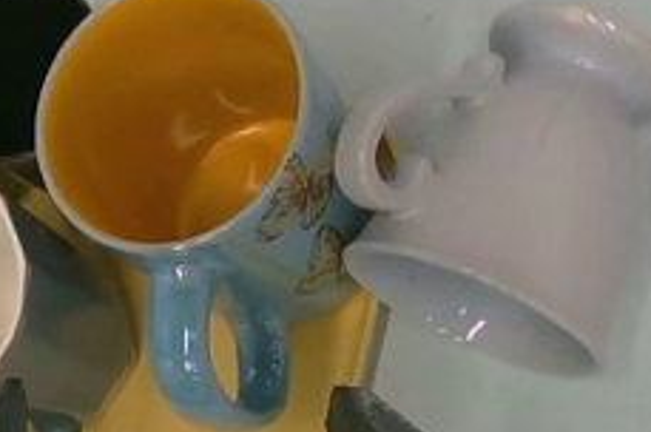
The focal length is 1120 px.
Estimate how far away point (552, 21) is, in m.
0.338
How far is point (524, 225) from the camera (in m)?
0.310
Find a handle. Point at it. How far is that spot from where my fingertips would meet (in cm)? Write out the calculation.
Where the fingertips would meet: at (174, 410), depth ≈ 14.9 cm
Handle: at (186, 288), depth ≈ 31.1 cm
Ahead = object depth − fingertip depth = 31.1 − 14.9 = 16.2 cm
Right of the fingertips ≈ 0.2 cm
Down from the fingertips ≈ -1.6 cm
Distance = √(ahead² + right² + down²) = √(16.2² + 0.2² + (-1.6)²) = 16.3 cm
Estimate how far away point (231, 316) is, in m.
0.332
